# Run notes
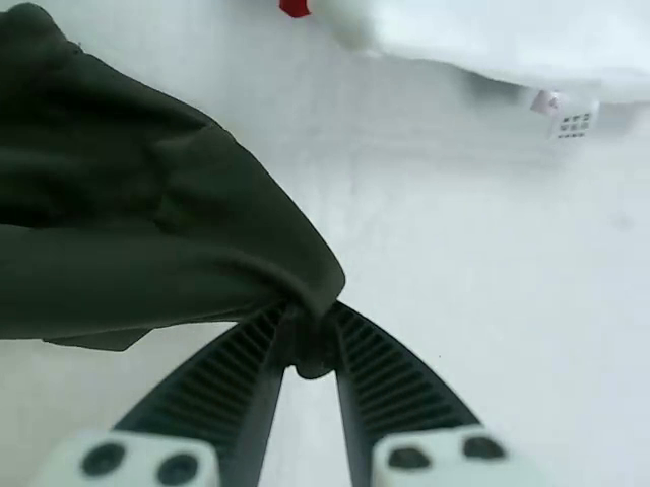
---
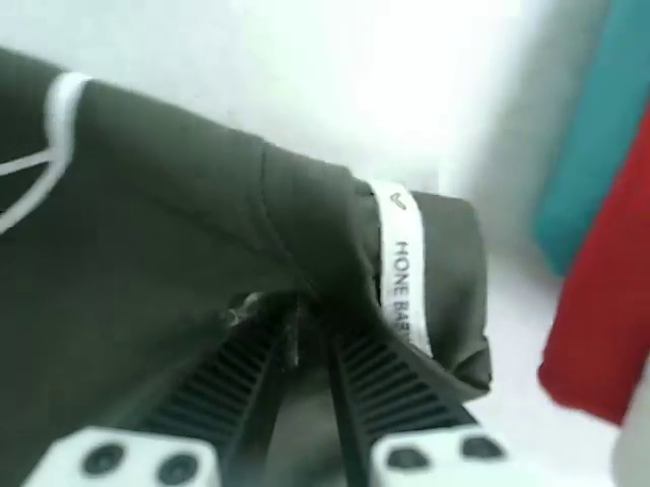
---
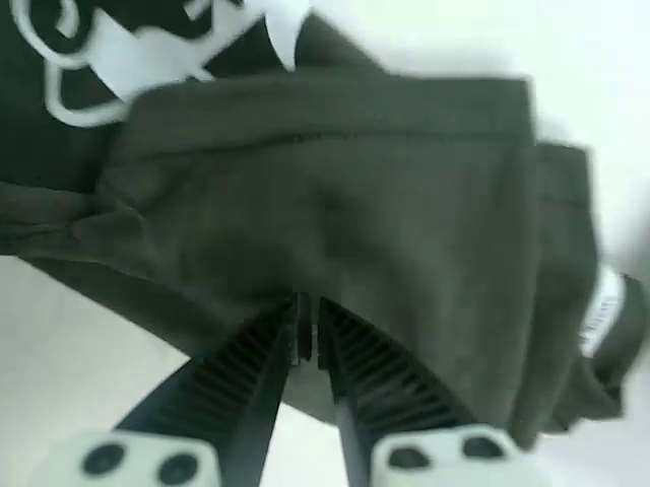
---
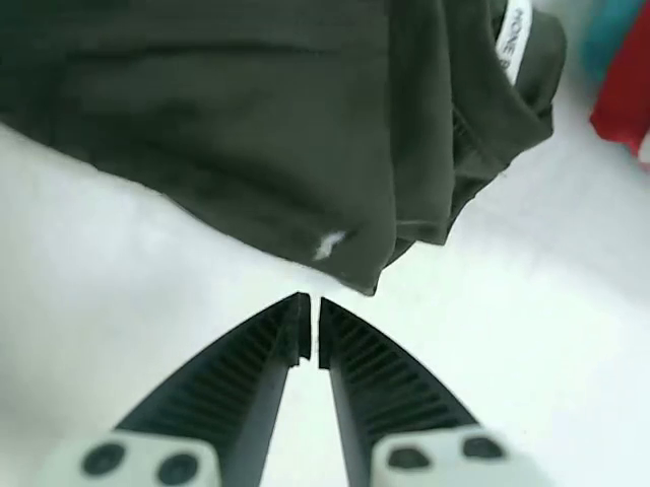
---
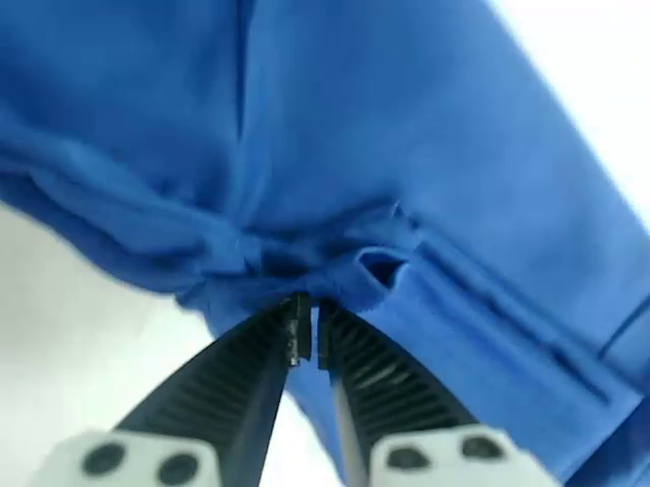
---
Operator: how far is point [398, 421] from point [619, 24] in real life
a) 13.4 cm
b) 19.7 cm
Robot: a
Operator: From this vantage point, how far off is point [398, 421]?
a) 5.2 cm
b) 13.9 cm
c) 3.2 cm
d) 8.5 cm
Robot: d
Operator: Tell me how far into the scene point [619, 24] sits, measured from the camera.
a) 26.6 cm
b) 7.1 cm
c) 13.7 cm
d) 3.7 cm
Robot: c
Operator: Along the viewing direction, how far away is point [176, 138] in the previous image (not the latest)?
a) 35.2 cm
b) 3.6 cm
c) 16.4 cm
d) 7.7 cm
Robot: c
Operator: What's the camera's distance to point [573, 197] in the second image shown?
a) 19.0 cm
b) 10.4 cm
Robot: b
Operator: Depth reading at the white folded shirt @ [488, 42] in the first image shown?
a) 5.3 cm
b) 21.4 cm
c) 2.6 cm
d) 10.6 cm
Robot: d
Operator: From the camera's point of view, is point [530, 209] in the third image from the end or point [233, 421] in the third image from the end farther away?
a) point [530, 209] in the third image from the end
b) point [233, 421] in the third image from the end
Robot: a
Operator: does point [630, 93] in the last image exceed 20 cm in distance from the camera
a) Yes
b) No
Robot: b
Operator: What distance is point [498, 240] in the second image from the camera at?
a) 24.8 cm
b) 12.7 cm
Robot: b
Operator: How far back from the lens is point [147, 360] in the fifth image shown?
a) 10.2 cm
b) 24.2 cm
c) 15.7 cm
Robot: c
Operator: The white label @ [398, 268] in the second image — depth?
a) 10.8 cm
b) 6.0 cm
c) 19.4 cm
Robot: a
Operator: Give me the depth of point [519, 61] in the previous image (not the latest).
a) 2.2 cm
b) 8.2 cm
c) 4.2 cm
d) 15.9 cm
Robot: d
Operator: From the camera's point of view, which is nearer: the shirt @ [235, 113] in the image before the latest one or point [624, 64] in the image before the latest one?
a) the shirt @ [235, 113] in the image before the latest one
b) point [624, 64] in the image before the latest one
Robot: b
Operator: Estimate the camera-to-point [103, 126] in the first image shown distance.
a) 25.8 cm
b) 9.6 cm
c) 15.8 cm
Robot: c
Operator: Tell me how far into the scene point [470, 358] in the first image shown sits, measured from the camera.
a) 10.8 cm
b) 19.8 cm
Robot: b
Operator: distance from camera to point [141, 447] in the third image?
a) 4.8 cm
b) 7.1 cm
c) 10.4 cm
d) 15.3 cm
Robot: b
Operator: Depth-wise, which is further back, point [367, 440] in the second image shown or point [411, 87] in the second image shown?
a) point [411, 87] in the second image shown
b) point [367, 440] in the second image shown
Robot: a
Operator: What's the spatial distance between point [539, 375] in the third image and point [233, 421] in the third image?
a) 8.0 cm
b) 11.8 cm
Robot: b
